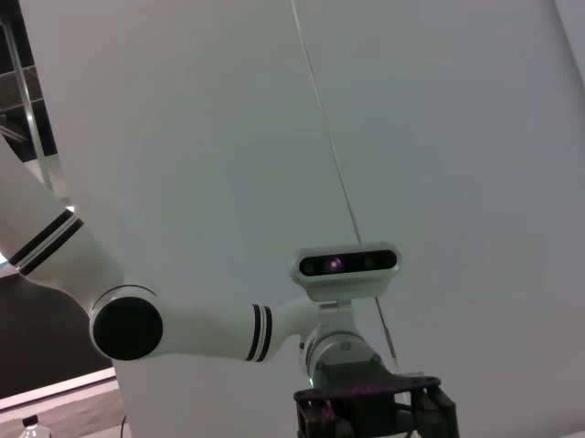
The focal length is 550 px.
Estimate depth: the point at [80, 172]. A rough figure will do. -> It's about 866mm away.
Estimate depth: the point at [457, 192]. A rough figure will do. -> It's about 861mm away.
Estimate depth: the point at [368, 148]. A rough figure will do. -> It's about 862mm away.
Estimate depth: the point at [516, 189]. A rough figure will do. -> It's about 858mm away.
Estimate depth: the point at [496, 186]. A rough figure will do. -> It's about 860mm away.
